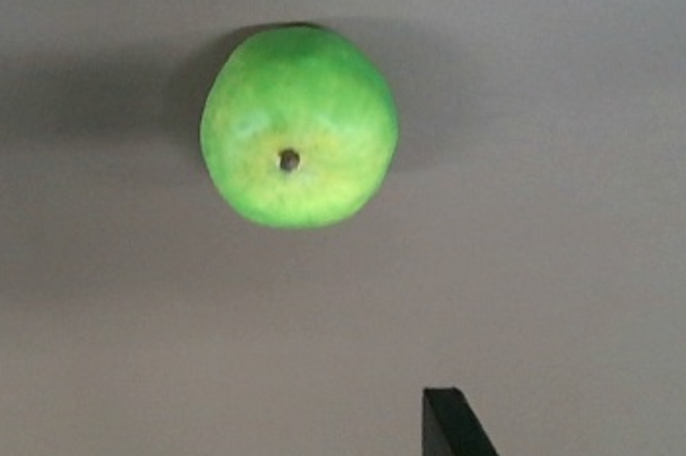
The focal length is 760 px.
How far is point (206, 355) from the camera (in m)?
0.414
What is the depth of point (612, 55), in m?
0.328
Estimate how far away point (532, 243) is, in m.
0.373
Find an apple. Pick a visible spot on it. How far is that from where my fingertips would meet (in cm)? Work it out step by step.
Where the fingertips would meet: pixel (199, 404), depth ≈ 16.4 cm
Apple: pixel (298, 128), depth ≈ 28.3 cm
Ahead = object depth - fingertip depth = 28.3 - 16.4 = 11.9 cm
Right of the fingertips ≈ 2.9 cm
Down from the fingertips ≈ -6.0 cm
Total distance = √(ahead² + right² + down²) = √(11.9² + 2.9² + (-6.0)²) = 13.6 cm
